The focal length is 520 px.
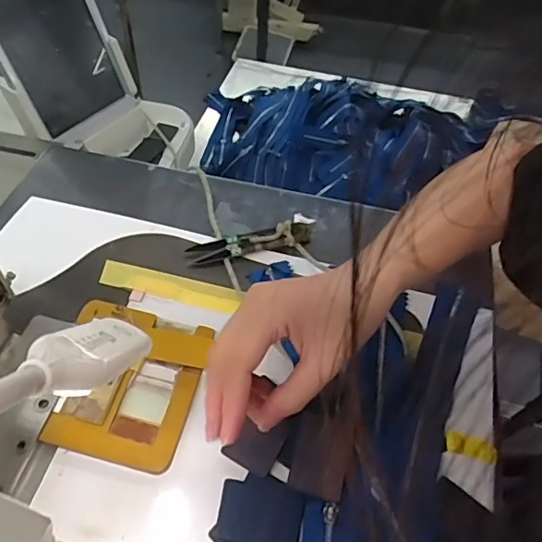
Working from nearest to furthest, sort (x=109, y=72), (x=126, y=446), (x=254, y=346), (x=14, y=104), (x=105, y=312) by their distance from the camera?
(x=254, y=346) → (x=126, y=446) → (x=105, y=312) → (x=14, y=104) → (x=109, y=72)

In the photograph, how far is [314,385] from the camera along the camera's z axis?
30.7 centimetres

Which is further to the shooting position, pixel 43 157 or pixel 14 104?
pixel 14 104

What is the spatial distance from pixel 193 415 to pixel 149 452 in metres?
0.039

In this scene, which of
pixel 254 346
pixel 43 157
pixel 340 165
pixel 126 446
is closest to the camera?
pixel 254 346

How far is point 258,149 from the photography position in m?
0.856

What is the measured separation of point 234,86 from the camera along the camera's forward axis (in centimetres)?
103.9

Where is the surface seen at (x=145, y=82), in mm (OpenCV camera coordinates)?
(-539, -809, 2185)

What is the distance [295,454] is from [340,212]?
236 millimetres

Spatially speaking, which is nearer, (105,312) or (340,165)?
(105,312)

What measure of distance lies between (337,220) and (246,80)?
2.101 ft

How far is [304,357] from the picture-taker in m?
0.307

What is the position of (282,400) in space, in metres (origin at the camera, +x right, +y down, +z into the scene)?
(0.006, 0.074, 0.307)

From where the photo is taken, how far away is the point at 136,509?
1.116 feet

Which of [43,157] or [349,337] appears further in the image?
[43,157]

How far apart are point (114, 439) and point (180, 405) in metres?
0.051

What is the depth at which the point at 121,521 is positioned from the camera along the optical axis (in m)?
0.335

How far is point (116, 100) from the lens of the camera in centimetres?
70.4

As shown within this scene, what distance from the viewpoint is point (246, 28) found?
86.12 inches

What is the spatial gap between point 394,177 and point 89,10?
0.513 m

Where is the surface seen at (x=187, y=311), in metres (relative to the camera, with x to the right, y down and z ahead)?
(-0.069, 0.033, 0.432)

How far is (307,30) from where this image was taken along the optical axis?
84.01 inches

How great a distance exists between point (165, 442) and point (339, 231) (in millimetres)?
247
